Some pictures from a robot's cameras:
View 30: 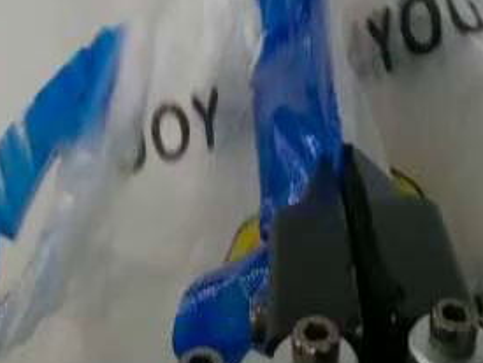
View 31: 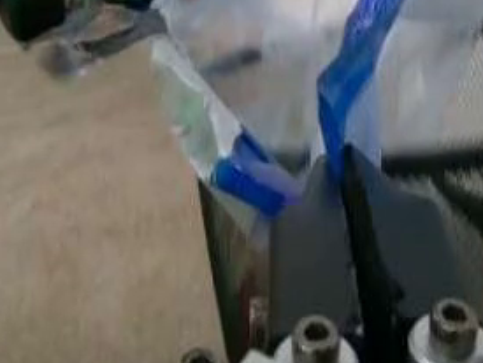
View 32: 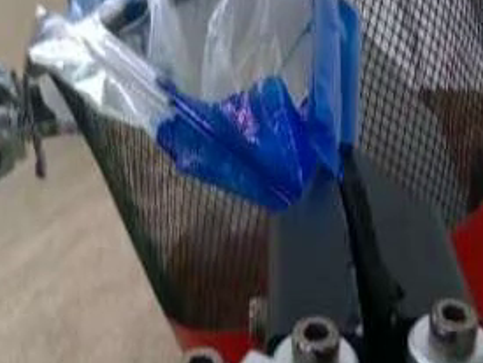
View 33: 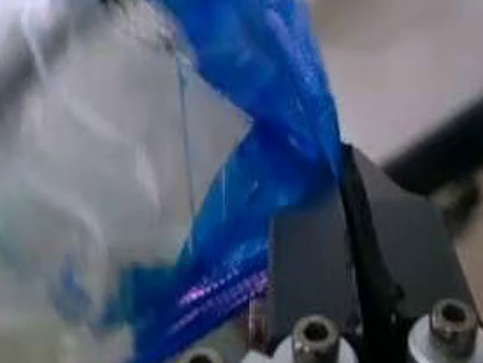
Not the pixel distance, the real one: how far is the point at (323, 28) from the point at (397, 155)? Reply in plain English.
The vector from the point at (323, 28) to the point at (397, 155) has a length of 125 millimeters.
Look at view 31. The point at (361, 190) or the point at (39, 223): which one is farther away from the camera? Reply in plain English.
Ranking the point at (361, 190) and the point at (39, 223) by depth, the farther comes out as the point at (39, 223).
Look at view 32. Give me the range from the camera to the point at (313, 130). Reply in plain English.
Relative to the camera, the point at (313, 130) sits at a depth of 135 millimeters.
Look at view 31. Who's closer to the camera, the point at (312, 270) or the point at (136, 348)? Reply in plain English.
Measured from the camera, the closer of the point at (312, 270) and the point at (136, 348) is the point at (312, 270).
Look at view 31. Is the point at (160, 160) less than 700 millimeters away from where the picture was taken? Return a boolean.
False
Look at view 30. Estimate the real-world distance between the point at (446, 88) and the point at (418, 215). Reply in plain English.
Measured in 3D, the distance from the point at (446, 88) to the point at (418, 215) is 246 millimeters.
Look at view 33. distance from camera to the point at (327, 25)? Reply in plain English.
The distance between the lens and the point at (327, 25) is 528 millimeters.
